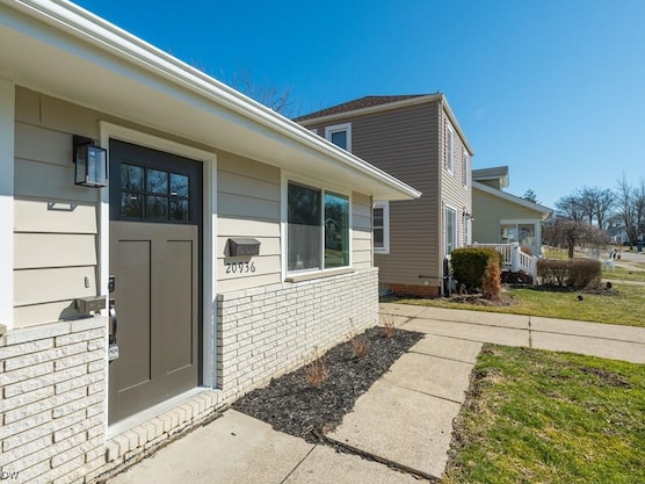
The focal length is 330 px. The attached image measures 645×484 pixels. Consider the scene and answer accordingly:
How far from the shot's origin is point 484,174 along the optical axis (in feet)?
72.7

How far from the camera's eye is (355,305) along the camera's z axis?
592 cm

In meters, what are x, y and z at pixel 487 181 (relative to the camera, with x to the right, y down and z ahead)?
(10.97, -4.00, 21.85)

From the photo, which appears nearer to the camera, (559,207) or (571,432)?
(571,432)

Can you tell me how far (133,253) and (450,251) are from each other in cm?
1091

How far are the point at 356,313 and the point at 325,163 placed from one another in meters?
2.94

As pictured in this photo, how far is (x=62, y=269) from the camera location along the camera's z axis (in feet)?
7.20

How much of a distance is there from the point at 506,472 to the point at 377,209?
904cm

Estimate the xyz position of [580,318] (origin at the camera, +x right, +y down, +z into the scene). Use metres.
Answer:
(5.74, 1.70, 7.32)

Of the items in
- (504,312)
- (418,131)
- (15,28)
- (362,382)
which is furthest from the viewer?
(418,131)

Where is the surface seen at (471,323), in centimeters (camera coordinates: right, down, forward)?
(316, 172, 700)

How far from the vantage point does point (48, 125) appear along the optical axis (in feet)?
7.01

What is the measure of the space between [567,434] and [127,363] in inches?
148

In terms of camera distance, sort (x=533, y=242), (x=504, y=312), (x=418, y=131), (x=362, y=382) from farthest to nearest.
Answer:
(x=533, y=242)
(x=418, y=131)
(x=504, y=312)
(x=362, y=382)

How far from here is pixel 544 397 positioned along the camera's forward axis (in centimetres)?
357

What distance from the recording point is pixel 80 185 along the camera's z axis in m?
2.27

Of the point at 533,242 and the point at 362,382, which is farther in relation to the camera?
the point at 533,242

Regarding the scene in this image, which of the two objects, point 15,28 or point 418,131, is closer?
point 15,28

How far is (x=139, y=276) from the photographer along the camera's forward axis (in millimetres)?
2732

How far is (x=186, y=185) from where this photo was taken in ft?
10.4

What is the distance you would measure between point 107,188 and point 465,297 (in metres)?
9.58

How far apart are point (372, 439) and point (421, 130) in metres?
9.47

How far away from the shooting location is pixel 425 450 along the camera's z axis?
264 cm
